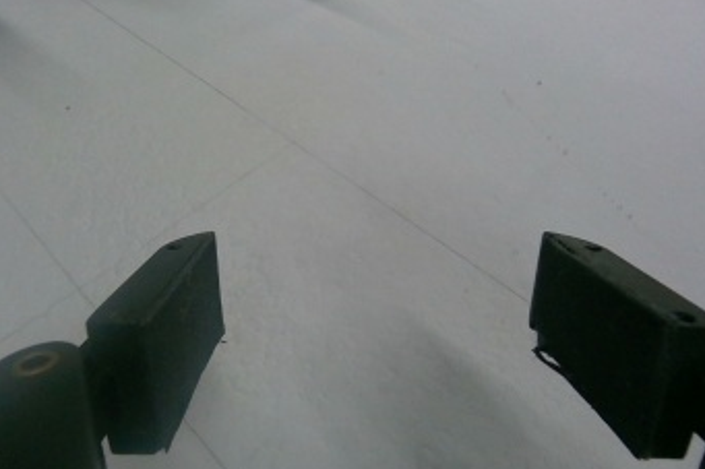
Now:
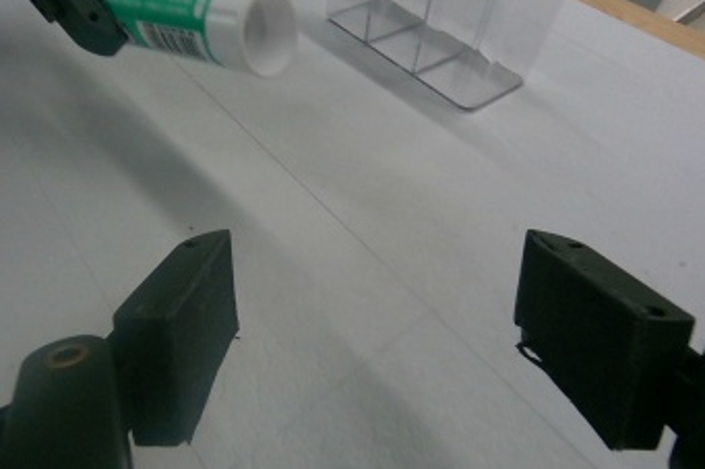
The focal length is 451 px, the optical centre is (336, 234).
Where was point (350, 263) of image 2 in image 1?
[219, 118]
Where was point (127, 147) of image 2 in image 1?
[5, 54]
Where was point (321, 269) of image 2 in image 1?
[191, 125]
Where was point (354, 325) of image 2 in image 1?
[220, 164]
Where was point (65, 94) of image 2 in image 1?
out of view
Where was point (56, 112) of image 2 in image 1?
out of view
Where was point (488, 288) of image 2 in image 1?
[352, 122]
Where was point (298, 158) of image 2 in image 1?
[175, 43]
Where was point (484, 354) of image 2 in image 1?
[343, 171]
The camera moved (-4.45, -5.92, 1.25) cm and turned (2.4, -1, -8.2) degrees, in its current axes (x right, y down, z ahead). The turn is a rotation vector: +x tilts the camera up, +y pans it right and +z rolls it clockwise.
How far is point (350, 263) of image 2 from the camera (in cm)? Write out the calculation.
Same point in image 1: (219, 118)
Lens distortion: small
Without the rotation = (219, 118) rotated by (-2.4, 1, 8.2) degrees = (245, 124)
Shift in y = 124 - 263 = -139 px
Pixels from centre = 124 - 234 = -110 px
Depth = (focal length * move down - pixels from centre * move ahead) / shift = (451 * (-5.92) - (-110) * 1.25) / (-139) = (-2669.92 - (-137.5)) / (-139) = -2532.42 / (-139) = 18.2 cm
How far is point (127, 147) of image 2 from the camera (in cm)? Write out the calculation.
Same point in image 1: (5, 54)
Lens distortion: small
Without the rotation = (5, 54) rotated by (-2.4, 1, 8.2) degrees = (49, 34)
Shift in y = 34 - 147 = -113 px
Pixels from centre = 34 - 234 = -200 px
Depth = (focal length * move down - pixels from centre * move ahead) / shift = (451 * (-5.92) - (-200) * 1.25) / (-113) = (-2669.92 - (-250)) / (-113) = -2419.92 / (-113) = 21.4 cm
